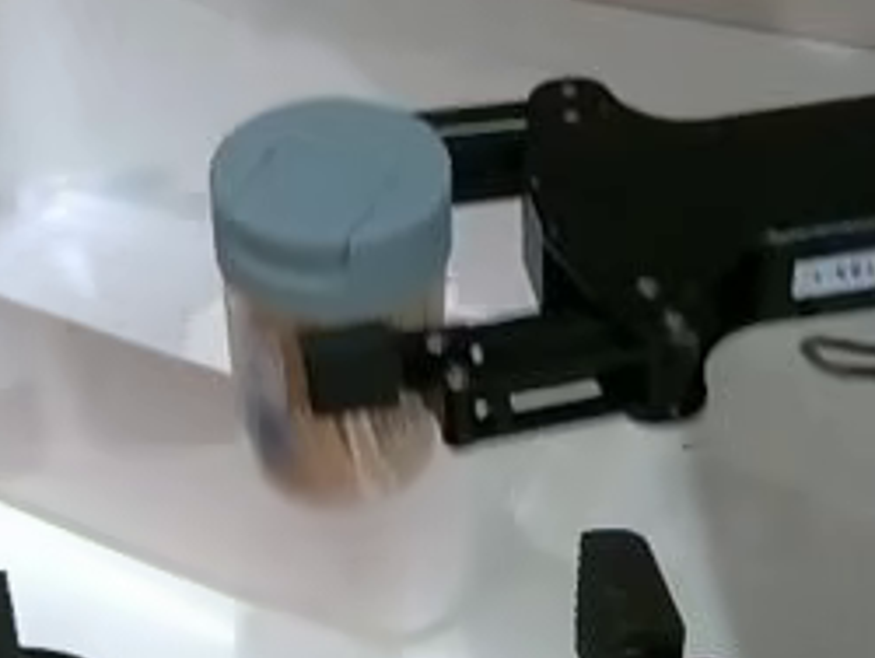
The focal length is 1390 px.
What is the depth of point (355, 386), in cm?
26.8
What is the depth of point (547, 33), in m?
0.801
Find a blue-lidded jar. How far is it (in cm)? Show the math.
Pixel: (330, 190)
Opposite edges: (229, 301), (442, 301)
Apparent size = 442 - 229 = 213 px
Physical size ≈ 4.3 cm
Depth = focal length * physical size / apparent size = 1390 * 4.3 / 213 = 28.1 cm
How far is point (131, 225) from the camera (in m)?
0.652
